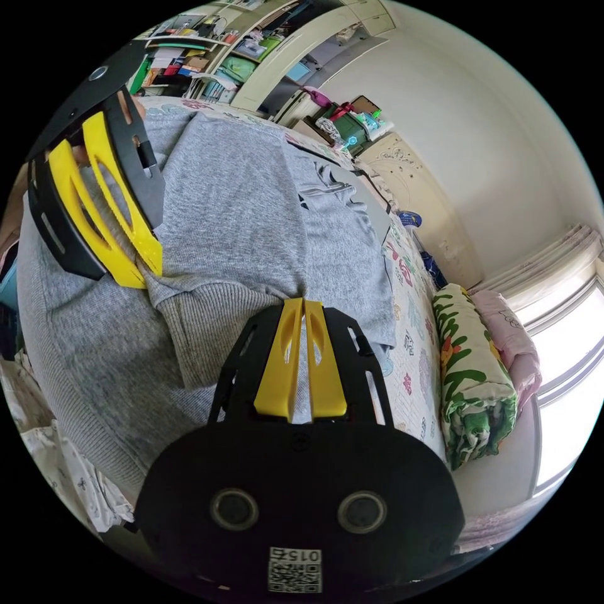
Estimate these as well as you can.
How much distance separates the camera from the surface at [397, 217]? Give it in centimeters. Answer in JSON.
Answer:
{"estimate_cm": 202.2}
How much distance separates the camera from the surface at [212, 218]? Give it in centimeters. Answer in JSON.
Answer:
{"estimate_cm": 20.4}
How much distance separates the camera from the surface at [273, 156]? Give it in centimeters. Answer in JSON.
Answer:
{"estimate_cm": 41.3}
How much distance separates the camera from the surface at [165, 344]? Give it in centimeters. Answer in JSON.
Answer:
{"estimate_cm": 13.3}
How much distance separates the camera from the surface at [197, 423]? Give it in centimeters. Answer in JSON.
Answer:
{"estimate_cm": 12.5}
